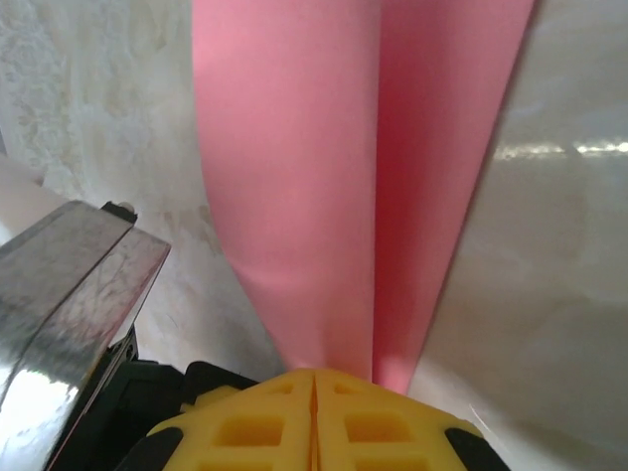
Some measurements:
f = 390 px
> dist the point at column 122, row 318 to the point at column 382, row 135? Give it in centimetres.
6.5
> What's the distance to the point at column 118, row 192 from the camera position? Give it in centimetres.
22.5
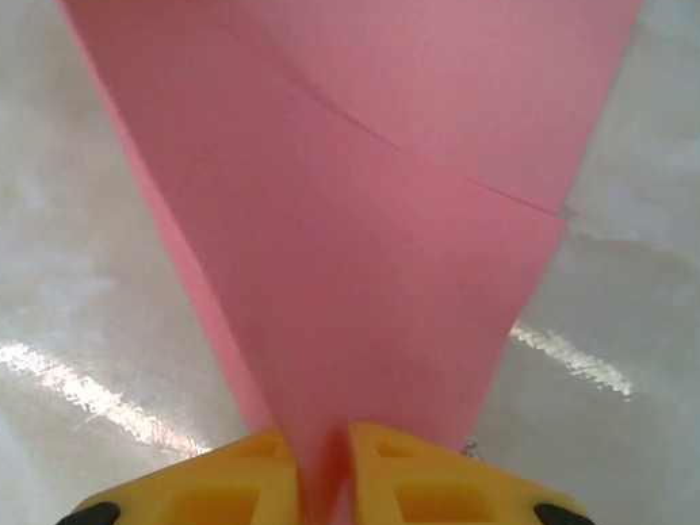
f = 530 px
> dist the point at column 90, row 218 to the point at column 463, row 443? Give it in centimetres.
8.1
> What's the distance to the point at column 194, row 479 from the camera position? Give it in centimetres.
7.0
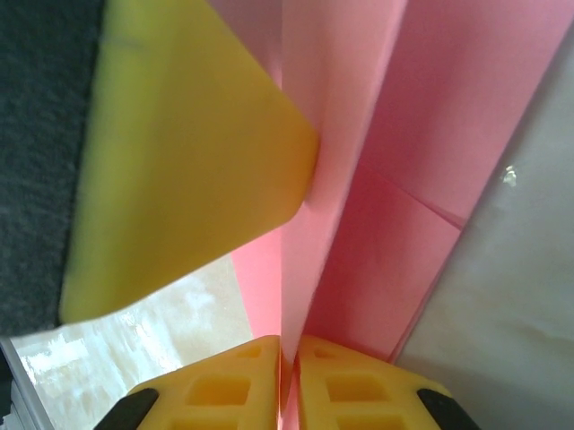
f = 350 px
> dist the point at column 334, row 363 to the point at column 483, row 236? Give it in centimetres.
3.9
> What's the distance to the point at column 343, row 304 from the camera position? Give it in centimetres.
8.6
